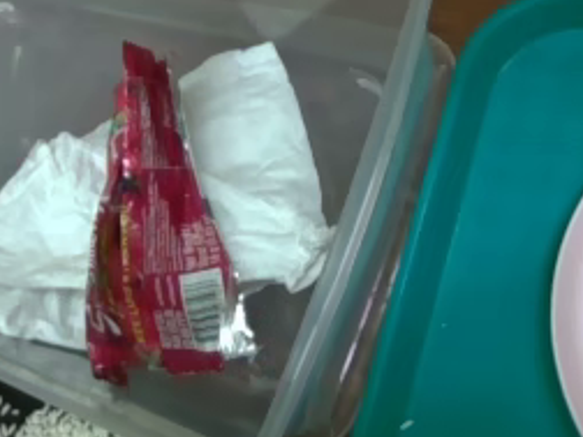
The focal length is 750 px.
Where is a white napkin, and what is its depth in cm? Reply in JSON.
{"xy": [21, 248], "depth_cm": 31.6}
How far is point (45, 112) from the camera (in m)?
0.409
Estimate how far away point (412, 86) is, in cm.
23.9
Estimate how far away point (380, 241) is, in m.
0.320
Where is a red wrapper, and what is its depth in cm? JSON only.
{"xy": [160, 294], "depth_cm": 29.9}
